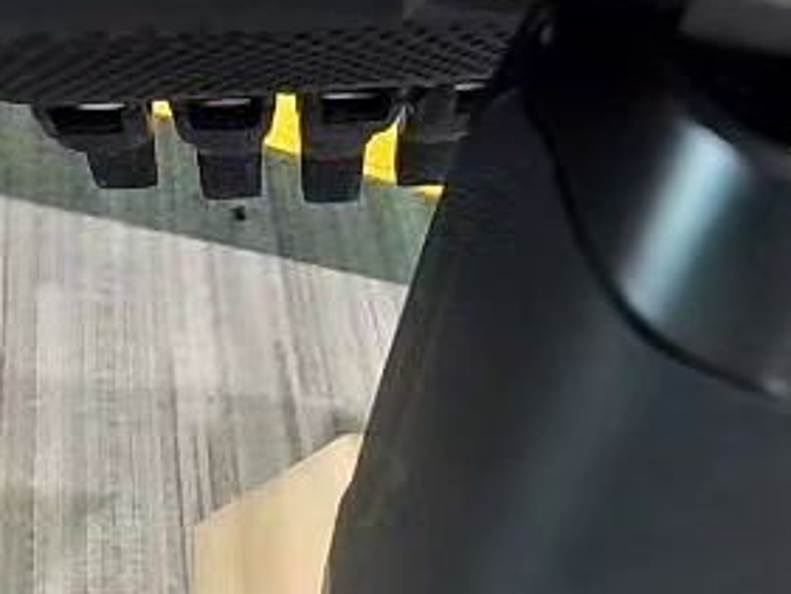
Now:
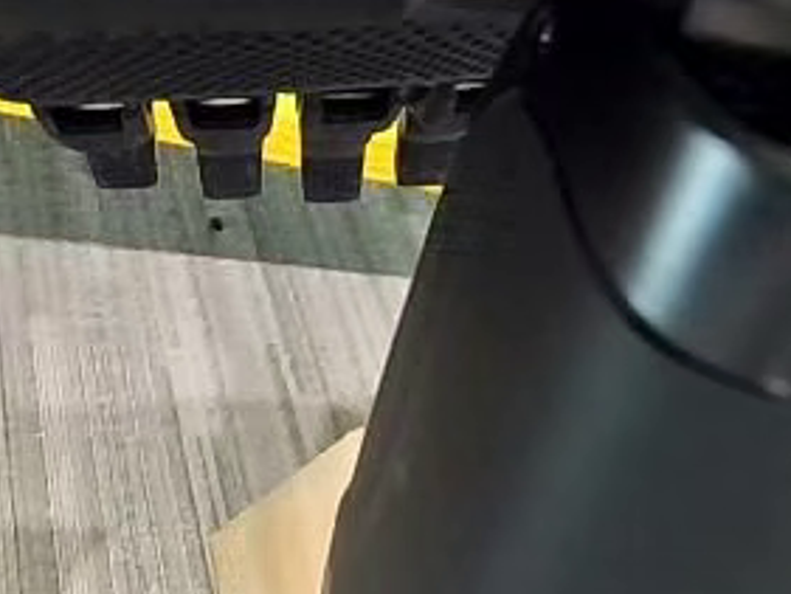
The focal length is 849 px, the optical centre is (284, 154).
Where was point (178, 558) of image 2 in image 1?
[157, 544]
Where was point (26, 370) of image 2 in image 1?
[29, 337]
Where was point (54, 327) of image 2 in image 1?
[63, 299]
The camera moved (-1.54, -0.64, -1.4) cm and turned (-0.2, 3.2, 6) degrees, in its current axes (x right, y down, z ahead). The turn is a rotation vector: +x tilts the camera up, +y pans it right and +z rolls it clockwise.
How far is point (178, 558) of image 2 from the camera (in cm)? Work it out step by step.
Same point in image 1: (157, 544)
Lens distortion: small
Corrected for the turn = (157, 544) rotated by (0.2, -3.2, -6) degrees = (150, 557)
Shift in x = 150 - 178 = -28 px
Pixels from centre = 150 - 284 = -134 px
Depth = (focal length · move right - pixels from centre · move ahead) / shift = (849 · (-1.54) - (-134) · (-1.4)) / (-28) = (-1307.46 - 187.6) / (-28) = -1495.06 / (-28) = 53.4 cm
